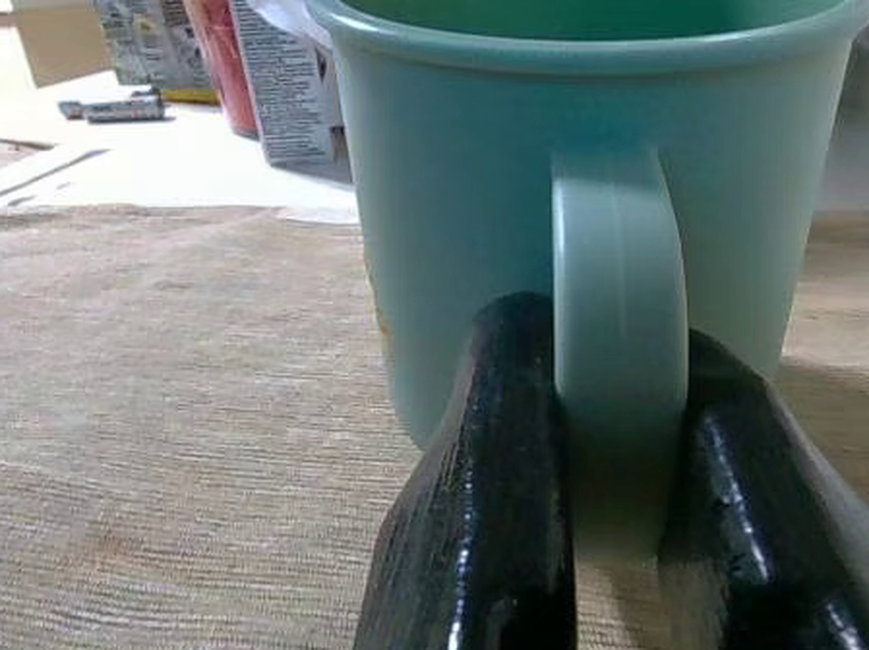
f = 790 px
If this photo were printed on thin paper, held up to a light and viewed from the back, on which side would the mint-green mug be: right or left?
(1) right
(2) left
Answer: 2
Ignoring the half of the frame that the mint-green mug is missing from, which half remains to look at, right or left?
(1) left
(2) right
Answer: 2
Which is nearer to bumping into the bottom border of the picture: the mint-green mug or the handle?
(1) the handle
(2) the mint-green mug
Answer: 1
